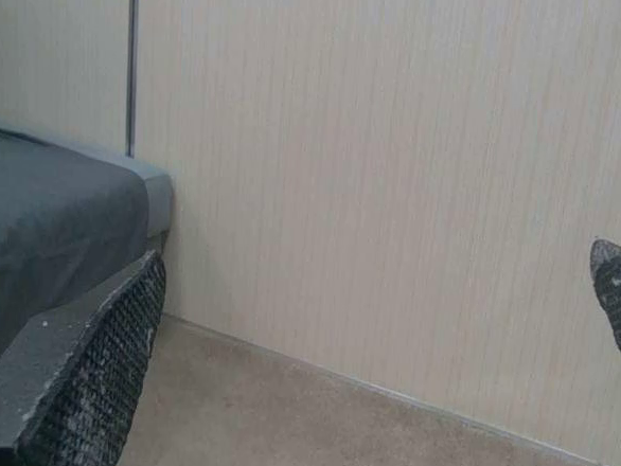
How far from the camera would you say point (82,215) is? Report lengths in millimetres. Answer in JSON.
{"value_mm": 928}
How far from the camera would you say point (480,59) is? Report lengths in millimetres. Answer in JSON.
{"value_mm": 917}
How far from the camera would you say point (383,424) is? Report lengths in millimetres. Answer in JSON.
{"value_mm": 1014}
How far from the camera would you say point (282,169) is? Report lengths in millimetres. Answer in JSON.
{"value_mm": 1095}
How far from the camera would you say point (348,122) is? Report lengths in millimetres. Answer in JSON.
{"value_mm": 1029}
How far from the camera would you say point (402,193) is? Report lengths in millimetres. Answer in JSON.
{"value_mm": 1016}
